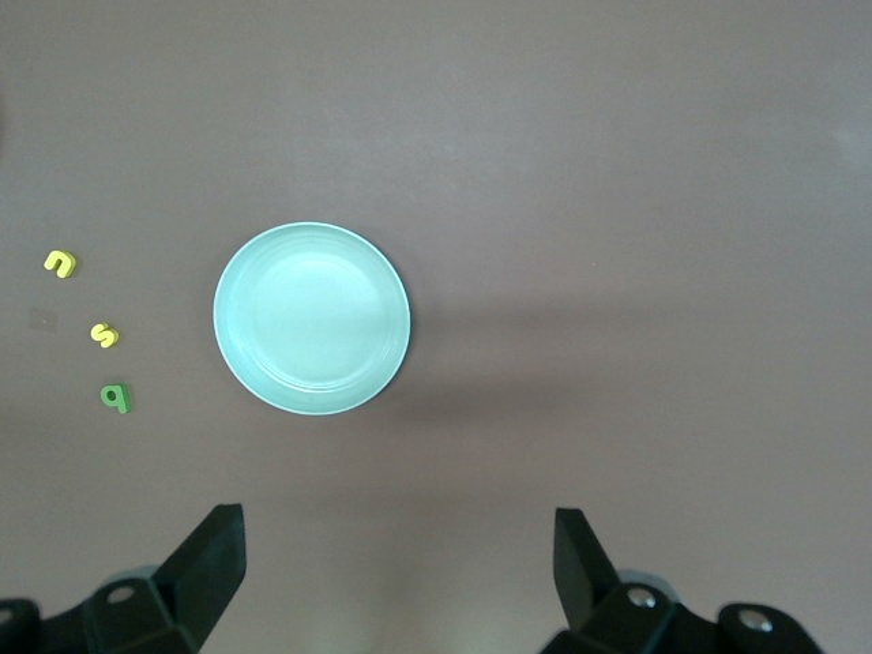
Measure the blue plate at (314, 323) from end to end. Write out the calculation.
Actual span ~ 19.8 cm
Edges: (214, 318), (409, 318)
Span in the image = 409 - 214 = 195 px
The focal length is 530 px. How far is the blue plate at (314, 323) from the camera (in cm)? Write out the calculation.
Depth = focal length * actual span / span in the image = 530 * 19.8 / 195 = 53.8 cm
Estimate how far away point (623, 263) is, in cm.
54.3
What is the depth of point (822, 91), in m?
0.51
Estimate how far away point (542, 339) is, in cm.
55.8
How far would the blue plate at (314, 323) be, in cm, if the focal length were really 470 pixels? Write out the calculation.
Depth = focal length * actual span / span in the image = 470 * 19.8 / 195 = 47.7 cm
